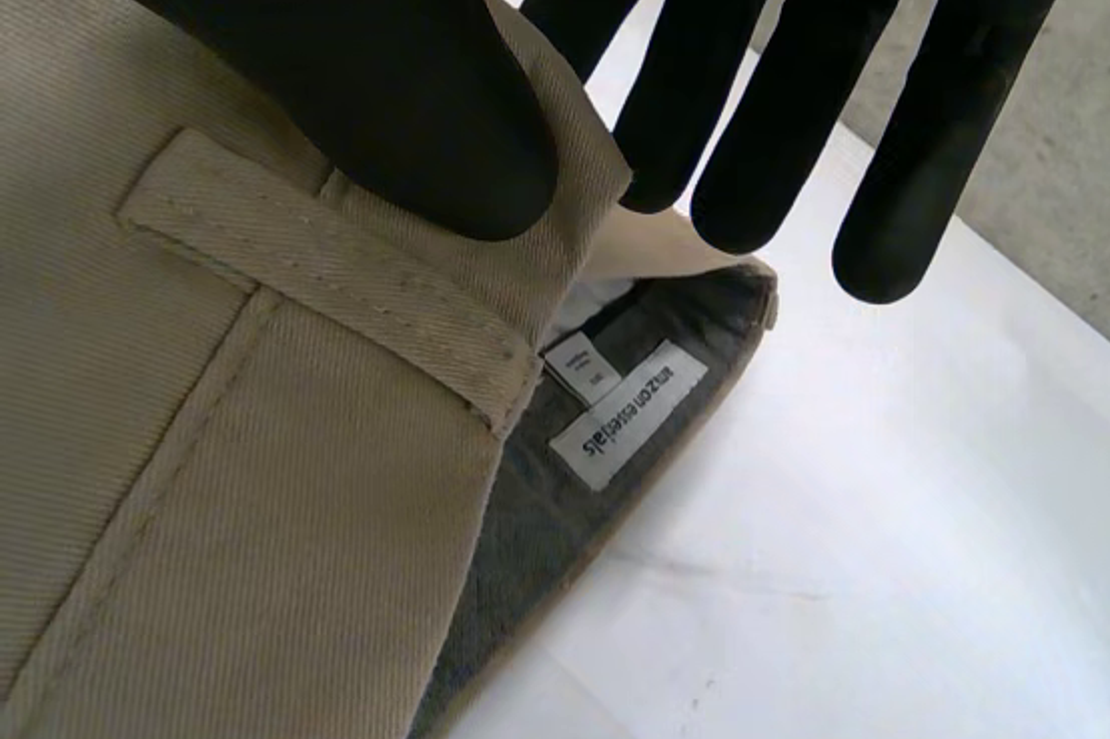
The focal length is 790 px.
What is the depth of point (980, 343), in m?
0.43
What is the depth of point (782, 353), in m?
0.31
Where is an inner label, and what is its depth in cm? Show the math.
Position in the image: (624, 431)
Opposite edges: (611, 391), (653, 434)
Size in the image = √((653 − 611)² + (434 − 391)²) = 60 px
Real size ≈ 1.7 cm
Depth = focal length × real size / size in the image = 790 × 1.7 / 60 = 22.4 cm
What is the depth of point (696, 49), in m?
0.13
